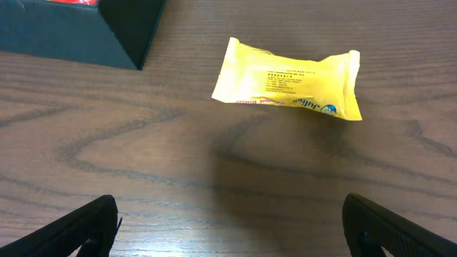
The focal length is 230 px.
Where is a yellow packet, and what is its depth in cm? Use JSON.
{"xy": [264, 78], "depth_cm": 20.3}
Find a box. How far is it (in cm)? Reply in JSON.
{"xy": [98, 33], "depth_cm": 18.8}
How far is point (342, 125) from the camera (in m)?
0.210
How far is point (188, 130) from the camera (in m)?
0.211
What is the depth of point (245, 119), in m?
0.214
